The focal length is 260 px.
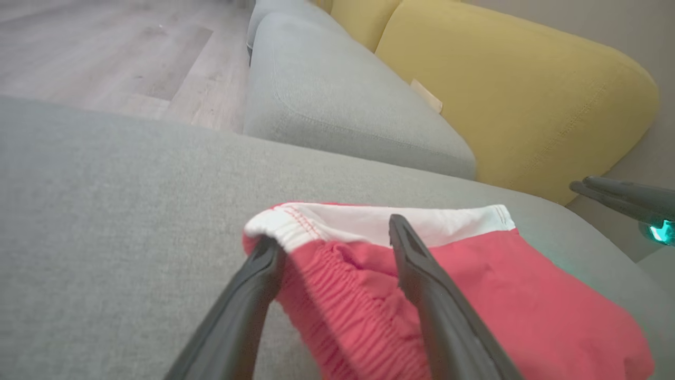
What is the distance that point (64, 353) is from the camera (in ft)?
0.32

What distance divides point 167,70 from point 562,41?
1.43 metres

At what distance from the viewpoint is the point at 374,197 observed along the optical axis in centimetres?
26.1

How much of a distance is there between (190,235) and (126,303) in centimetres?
4.8

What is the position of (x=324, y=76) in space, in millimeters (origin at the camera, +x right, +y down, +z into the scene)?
(-30, -289, 596)

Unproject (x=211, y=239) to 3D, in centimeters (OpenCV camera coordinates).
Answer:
(-7.8, 2.4, 15.9)

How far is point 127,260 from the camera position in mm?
132

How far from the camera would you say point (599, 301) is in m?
0.21

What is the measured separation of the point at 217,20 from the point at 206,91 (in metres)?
1.45

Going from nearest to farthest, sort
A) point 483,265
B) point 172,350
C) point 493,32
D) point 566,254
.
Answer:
point 172,350 → point 483,265 → point 566,254 → point 493,32

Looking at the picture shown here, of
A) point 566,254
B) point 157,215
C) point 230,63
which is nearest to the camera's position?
point 157,215

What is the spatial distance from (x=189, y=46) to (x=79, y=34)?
0.49 m

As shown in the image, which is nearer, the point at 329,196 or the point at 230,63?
the point at 329,196

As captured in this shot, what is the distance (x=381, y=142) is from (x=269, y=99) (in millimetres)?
243

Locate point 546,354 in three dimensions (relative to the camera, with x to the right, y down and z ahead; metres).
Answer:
(0.130, 0.096, 0.153)

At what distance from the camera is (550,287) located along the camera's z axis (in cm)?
21.0

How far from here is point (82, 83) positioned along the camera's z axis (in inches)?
33.10

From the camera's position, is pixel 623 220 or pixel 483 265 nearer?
pixel 483 265

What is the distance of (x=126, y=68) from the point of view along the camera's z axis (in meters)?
1.02

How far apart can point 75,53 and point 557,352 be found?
5.221 feet

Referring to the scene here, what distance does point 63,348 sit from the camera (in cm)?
9.8

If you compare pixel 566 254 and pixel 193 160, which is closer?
pixel 193 160

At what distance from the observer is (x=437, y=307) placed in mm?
66
